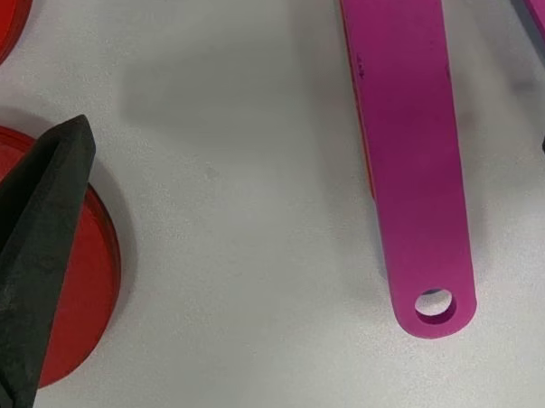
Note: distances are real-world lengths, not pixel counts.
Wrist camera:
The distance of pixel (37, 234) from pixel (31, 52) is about 5.8 cm.
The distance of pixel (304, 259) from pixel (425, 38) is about 6.2 cm.
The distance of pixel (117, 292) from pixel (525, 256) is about 10.3 cm.
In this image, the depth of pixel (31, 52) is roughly 13.1 cm.
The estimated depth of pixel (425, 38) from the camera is 11.7 cm.
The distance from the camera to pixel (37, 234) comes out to 9.3 cm.
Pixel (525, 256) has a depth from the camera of 14.7 cm.
